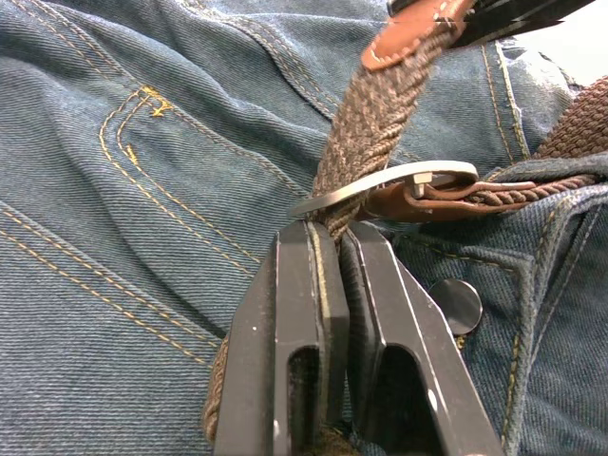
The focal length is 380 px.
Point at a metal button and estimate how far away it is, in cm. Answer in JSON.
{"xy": [456, 304], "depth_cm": 9.6}
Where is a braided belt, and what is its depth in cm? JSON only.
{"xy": [366, 133], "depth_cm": 8.8}
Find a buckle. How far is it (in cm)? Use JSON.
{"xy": [369, 182], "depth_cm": 8.1}
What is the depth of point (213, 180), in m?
0.152
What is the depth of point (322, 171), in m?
0.097
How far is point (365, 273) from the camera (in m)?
0.067
